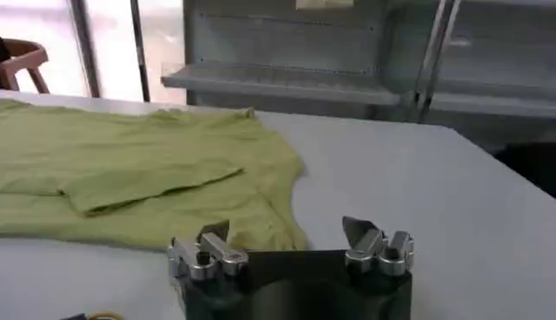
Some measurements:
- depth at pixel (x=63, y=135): 404mm
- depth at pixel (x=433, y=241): 257mm
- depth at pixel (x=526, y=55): 1323mm
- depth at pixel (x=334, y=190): 327mm
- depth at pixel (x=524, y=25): 1265mm
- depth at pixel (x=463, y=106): 1088mm
